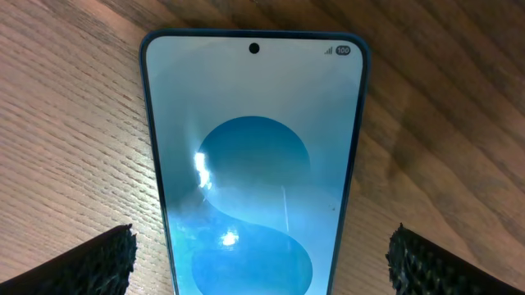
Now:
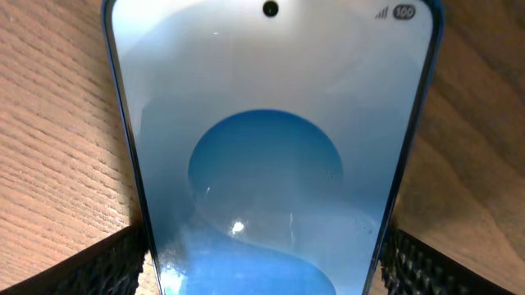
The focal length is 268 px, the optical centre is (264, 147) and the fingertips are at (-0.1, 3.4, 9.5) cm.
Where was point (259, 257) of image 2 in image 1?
[249, 232]
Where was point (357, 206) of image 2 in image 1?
[321, 188]
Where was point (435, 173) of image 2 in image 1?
[382, 164]
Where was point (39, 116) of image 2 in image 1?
[84, 123]
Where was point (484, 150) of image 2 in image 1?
[416, 145]
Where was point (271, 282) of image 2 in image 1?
[258, 253]
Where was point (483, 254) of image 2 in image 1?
[426, 229]
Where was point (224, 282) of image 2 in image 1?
[221, 253]
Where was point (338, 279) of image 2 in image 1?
[311, 248]
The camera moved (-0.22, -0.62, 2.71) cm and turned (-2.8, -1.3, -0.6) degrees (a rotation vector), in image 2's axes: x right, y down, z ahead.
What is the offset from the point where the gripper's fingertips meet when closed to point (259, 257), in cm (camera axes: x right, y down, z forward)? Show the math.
Same point in image 1: (249, 232)
Lens distortion: small
Without the rotation = (249, 232) rotated by (2.8, 1.3, 0.6) degrees = (254, 218)
Shift in y = 218 - 257 = -39 px
Pixels from centre = 218 - 147 = 71 px
Depth = (focal length * move down - pixels from centre * move ahead) / shift = (268 * (-0.62) - 71 * 2.71) / (-39) = (-166.16 - 192.41) / (-39) = -358.57 / (-39) = 9.2 cm
Right of the camera = (x - centre x) * depth / focal length = (259 - 264) * 9.2 / 268 = -0.2 cm
Down from the camera = (y - centre y) * depth / focal length = (257 - 147) * 9.2 / 268 = 3.8 cm
From the fingertips = (right, down, depth) - fingertips = (-0.2, 3.8, 9.2) - (-0.1, 3.4, 9.5) = (-0.1, 0.4, -0.3) cm
Between the fingers? yes
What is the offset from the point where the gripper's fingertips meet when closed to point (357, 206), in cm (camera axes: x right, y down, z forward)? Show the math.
Same point in image 1: (321, 188)
Lens distortion: small
Without the rotation = (321, 188) rotated by (2.8, 1.3, 0.6) degrees = (327, 175)
Shift in y = 175 - 206 = -31 px
Pixels from centre = 175 - 147 = 28 px
Depth = (focal length * move down - pixels from centre * move ahead) / shift = (268 * (-0.62) - 28 * 2.71) / (-31) = (-166.16 - 75.88) / (-31) = -242.04 / (-31) = 7.8 cm
Right of the camera = (x - centre x) * depth / focal length = (357 - 264) * 7.8 / 268 = 2.7 cm
Down from the camera = (y - centre y) * depth / focal length = (206 - 147) * 7.8 / 268 = 1.7 cm
From the fingertips = (right, down, depth) - fingertips = (2.7, 1.7, 7.8) - (-0.1, 3.4, 9.5) = (2.8, -1.7, -1.7) cm
Between the fingers? no
